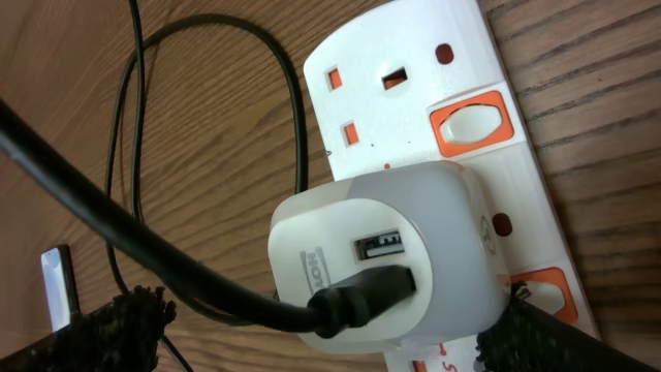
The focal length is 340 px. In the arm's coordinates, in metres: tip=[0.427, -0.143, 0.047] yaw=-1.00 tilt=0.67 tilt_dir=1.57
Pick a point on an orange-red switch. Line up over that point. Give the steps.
Orange-red switch: pixel (474, 123)
Going straight down, the gripper lands at: (403, 256)
Error right in the picture ≈ 0.030 m
Error up in the picture ≈ 0.053 m
Picture right, in the arm's axes = (cos(yaw), sin(yaw)) = (cos(-1.00), sin(-1.00)) = (0.540, -0.841)
Picture up, in the arm's axes = (-sin(yaw), cos(yaw)) = (0.841, 0.540)
Move = error right × picture right + error up × picture up = 0.030 × (0.540, -0.841) + 0.053 × (0.841, 0.540) = (0.061, 0.003) m
New position = tip + move = (0.427, -0.143) + (0.061, 0.003) = (0.488, -0.140) m
Distance to move = √(0.061² + 0.003²) = 0.061 m
Lined up before the move (within 0.02 m)? 0.061 ≥ 0.02, so no
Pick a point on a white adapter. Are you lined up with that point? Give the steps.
White adapter: pixel (434, 216)
Going straight down, the gripper lands at: (403, 256)
Error right in the picture ≈ 0.029 m
Error up in the picture ≈ 0.029 m
Picture right, in the arm's axes = (cos(yaw), sin(yaw)) = (cos(-1.00), sin(-1.00)) = (0.540, -0.841)
Picture up, in the arm's axes = (-sin(yaw), cos(yaw)) = (0.841, 0.540)
Move = error right × picture right + error up × picture up = 0.029 × (0.540, -0.841) + 0.029 × (0.841, 0.540) = (0.040, -0.009) m
New position = tip + move = (0.427, -0.143) + (0.040, -0.009) = (0.467, -0.152) m
Distance to move = √(0.040² + (-0.009)²) = 0.041 m
Lined up (within 0.02 m)? 0.041 ≥ 0.02, so no
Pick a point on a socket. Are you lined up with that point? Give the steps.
Socket: pixel (414, 62)
Going straight down, the gripper lands at: (403, 256)
Error right in the picture ≈ 0.012 m
Error up in the picture ≈ 0.073 m
Picture right, in the arm's axes = (cos(yaw), sin(yaw)) = (cos(-1.00), sin(-1.00)) = (0.540, -0.841)
Picture up, in the arm's axes = (-sin(yaw), cos(yaw)) = (0.841, 0.540)
Move = error right × picture right + error up × picture up = 0.012 × (0.540, -0.841) + 0.073 × (0.841, 0.540) = (0.068, 0.029) m
New position = tip + move = (0.427, -0.143) + (0.068, 0.029) = (0.495, -0.114) m
Distance to move = √(0.068² + 0.029²) = 0.074 m
Lined up (within 0.02 m)? 0.074 ≥ 0.02, so no
